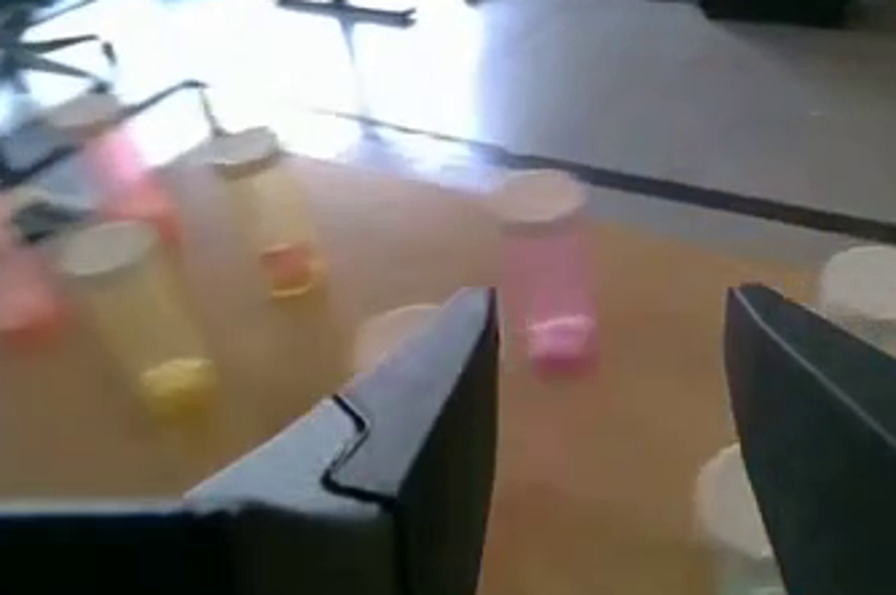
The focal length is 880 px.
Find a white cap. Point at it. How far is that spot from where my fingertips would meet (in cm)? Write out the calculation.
Where the fingertips would meet: pixel (628, 320), depth ≈ 10.9 cm
White cap: pixel (731, 521), depth ≈ 15.7 cm
Ahead = object depth - fingertip depth = 15.7 - 10.9 = 4.8 cm
Right of the fingertips ≈ 2.3 cm
Down from the fingertips ≈ 4.5 cm
Distance = √(ahead² + right² + down²) = √(4.8² + 2.3² + 4.5²) = 7.0 cm
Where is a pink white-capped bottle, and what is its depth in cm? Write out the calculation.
Position in the image: (540, 196)
Opposite edges: (503, 274), (592, 266)
Size in the image = √((592 - 503)² + (274 - 266)²) = 89 px
Real size ≈ 2.7 cm
Distance from the camera = focal length · real size / size in the image = 880 · 2.7 / 89 = 26.7 cm
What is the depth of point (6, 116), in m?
2.826
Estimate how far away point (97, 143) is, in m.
0.347
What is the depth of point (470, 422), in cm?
8.0
